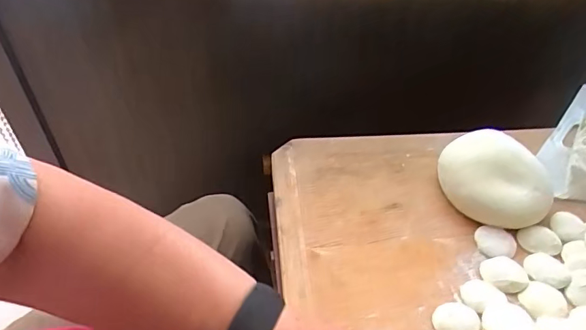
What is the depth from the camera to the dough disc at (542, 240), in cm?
47.6
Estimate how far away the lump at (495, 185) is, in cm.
50.7
